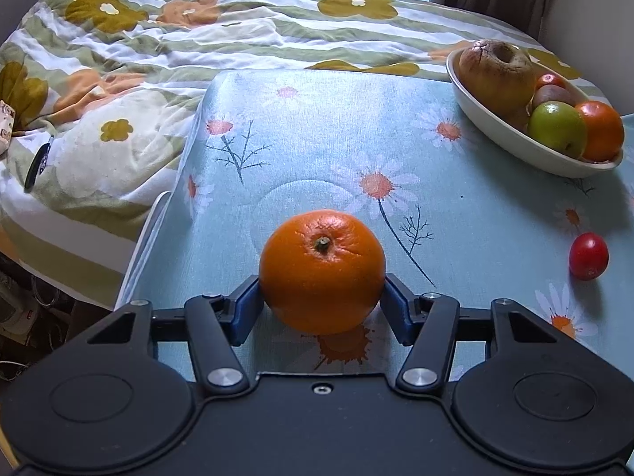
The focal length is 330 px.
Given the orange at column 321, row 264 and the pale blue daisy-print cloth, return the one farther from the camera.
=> The pale blue daisy-print cloth.
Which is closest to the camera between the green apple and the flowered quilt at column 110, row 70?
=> The green apple.
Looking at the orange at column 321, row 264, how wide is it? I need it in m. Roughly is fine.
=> 0.05 m.
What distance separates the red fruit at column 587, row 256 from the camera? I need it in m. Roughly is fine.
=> 0.16 m.
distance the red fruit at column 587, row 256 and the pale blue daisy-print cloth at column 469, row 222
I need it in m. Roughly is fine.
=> 0.09 m.
